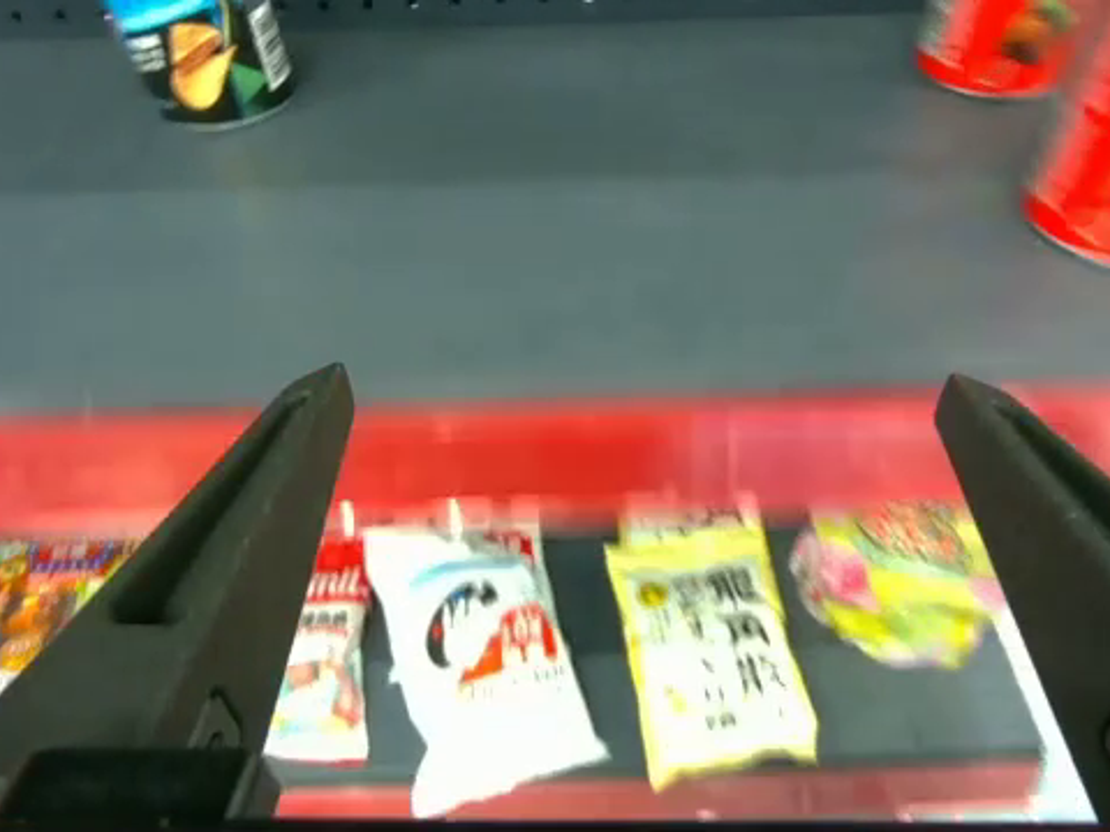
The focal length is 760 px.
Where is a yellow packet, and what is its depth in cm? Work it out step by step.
Pixel: (715, 669)
Opposite edges: (692, 538), (736, 769)
Span in the image = sqrt((736 - 692)^2 + (769 - 538)^2) = 235 px
Actual span ≈ 17.7 cm
Distance = focal length * actual span / span in the image = 760 * 17.7 / 235 = 57.2 cm
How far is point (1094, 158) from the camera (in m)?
0.260
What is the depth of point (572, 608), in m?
0.601
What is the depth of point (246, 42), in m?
0.321
